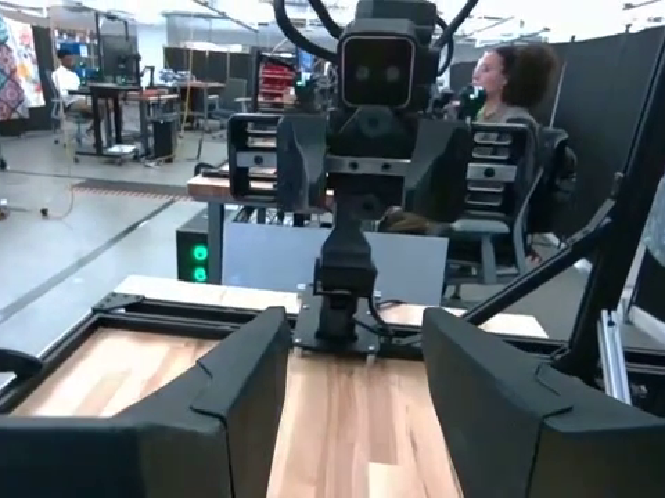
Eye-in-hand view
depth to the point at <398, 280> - 1.66 metres
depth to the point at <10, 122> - 5.39 metres
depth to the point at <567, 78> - 3.66 metres
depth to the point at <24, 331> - 2.10 metres
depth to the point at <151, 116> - 5.43 metres
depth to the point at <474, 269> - 2.01 metres
